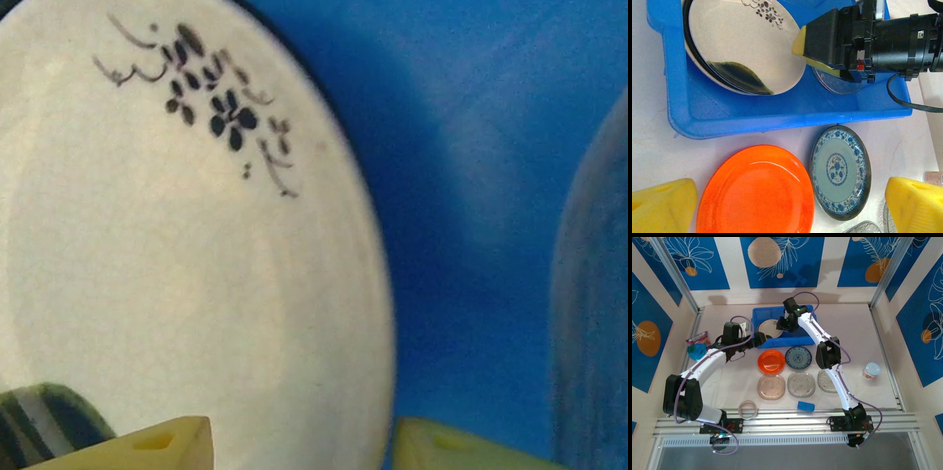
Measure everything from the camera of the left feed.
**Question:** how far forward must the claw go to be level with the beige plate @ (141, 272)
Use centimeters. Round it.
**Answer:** 5 cm

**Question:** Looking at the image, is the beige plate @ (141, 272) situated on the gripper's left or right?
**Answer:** Left

